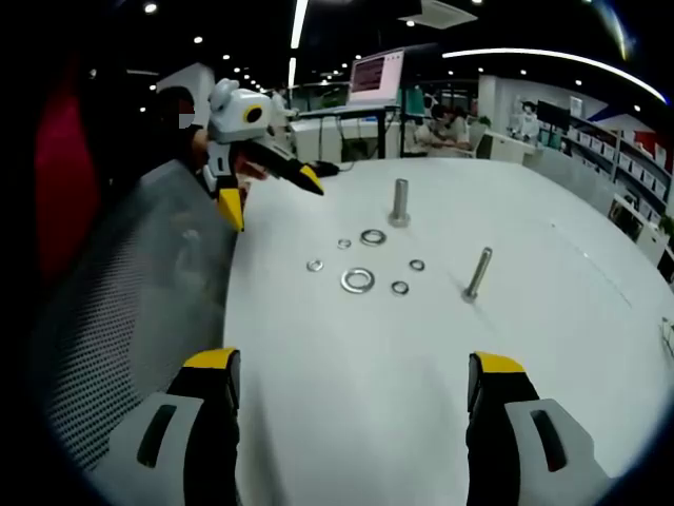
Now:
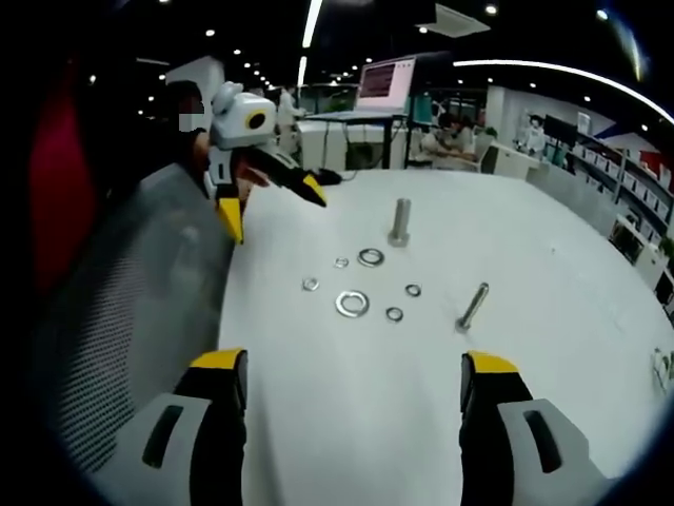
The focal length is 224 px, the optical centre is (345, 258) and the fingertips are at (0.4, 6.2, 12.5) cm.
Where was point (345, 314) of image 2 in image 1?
[350, 290]
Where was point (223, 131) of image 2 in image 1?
[221, 126]
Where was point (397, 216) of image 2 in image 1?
[396, 198]
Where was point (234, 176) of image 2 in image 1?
[233, 169]
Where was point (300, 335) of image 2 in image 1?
[306, 314]
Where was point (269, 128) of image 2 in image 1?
[265, 121]
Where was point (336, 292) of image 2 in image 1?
[340, 270]
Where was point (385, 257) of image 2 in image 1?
[387, 237]
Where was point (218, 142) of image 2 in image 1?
[216, 137]
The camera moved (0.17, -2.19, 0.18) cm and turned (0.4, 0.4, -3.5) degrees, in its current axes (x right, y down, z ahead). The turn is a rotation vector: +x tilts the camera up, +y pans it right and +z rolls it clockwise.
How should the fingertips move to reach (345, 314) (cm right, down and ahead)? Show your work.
Same point in image 1: (350, 290)
Lens distortion: small
With the camera's turn undone = (350, 290) rotated by (-0.4, -0.4, 3.5) degrees = (346, 292)
Parallax in y = 292 - 314 = -22 px
Pixels from centre = 292 - 258 = 34 px
Depth = (focal length × move down - pixels from centre × move ahead) / parallax = (224 × (-2.19) - 34 × 0.18) / (-22) = (-490.56 - 6.12) / (-22) = -496.68 / (-22) = 22.6 cm
Right of the camera = (x - centre x) × depth / focal length = (345 - 345) × 22.6 / 224 = 0.0 cm
Down from the camera = (y - centre y) × depth / focal length = (314 - 258) × 22.6 / 224 = 5.7 cm
From the fingertips = (right, down, depth) - fingertips = (0.0, 5.7, 22.6) - (0.4, 6.2, 12.5) = (-0.4, -0.5, 10.1) cm
If I closed now, would that point be between the fingertips? no
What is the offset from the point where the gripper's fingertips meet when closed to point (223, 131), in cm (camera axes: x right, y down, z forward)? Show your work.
Same point in image 1: (221, 126)
Lens distortion: too large to triangulate
Depth by eye ≈ 19.3 cm
Right of the camera ≈ -13.5 cm
Down from the camera ≈ -14.1 cm
From the fingertips = (right, down, depth) - fingertips = (-13.5, -14.1, 19.3) - (0.4, 6.2, 12.5) = (-13.9, -20.3, 6.8) cm
If I closed now, would that point be between the fingertips? no
